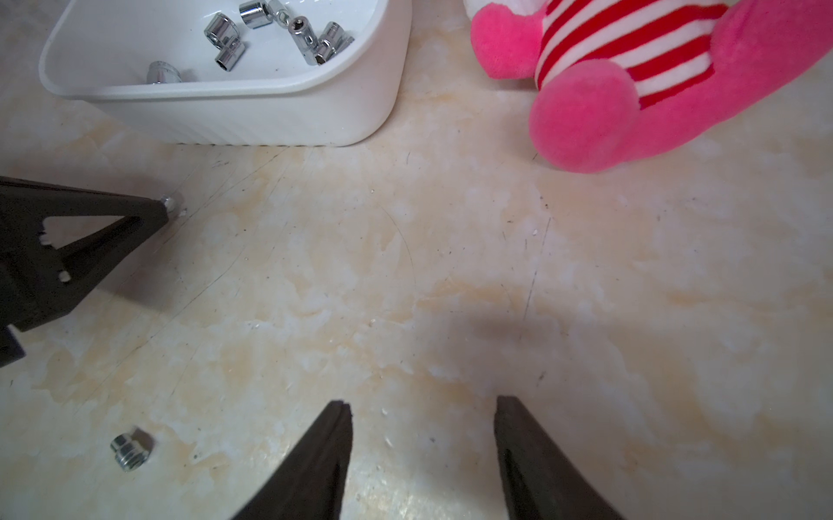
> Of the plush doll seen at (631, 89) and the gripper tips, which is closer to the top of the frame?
the plush doll seen at (631, 89)
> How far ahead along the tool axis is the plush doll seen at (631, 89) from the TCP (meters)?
about 0.066 meters
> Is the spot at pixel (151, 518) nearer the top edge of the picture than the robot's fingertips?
no
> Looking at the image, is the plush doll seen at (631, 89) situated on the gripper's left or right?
right
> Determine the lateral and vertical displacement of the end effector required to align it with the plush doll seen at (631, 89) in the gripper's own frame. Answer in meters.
right 0.082 meters / up 0.091 meters
